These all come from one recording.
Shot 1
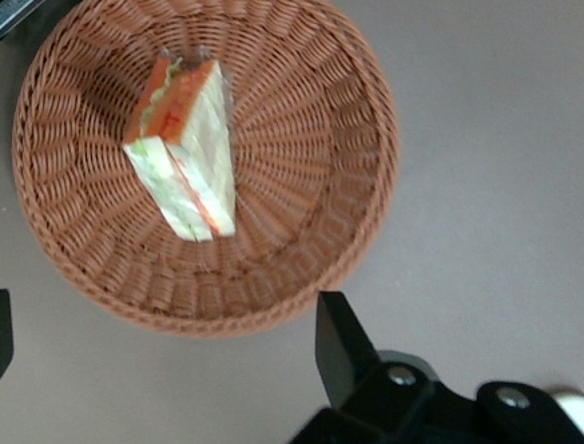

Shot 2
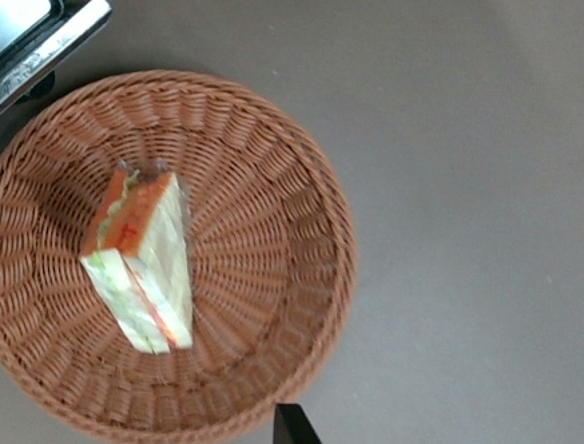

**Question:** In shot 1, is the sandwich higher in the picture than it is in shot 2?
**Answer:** yes

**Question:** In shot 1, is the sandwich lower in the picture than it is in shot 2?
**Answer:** no

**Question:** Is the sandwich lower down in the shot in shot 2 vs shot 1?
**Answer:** yes

